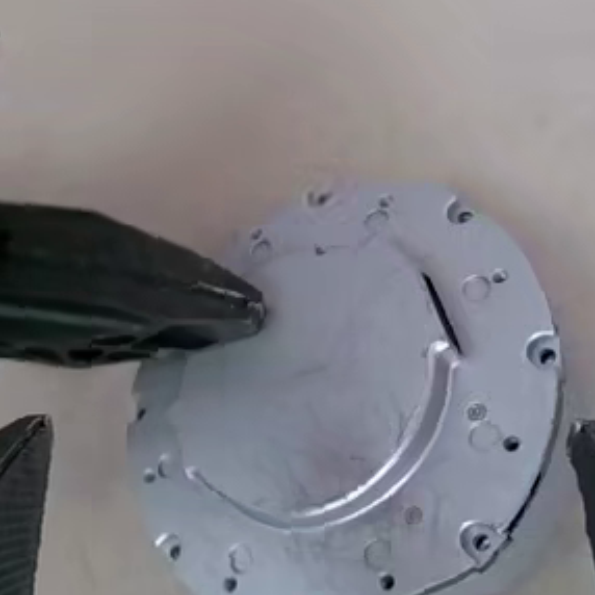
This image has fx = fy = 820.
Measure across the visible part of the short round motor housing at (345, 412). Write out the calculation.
Real span ≈ 8.9 cm
Edge pixels: (129, 431), (562, 393)
Span in pixels = √((562 - 129)² + (431 - 393)²) = 435 px
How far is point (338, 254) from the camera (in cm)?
17.0
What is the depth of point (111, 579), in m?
0.203
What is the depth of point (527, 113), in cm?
19.4
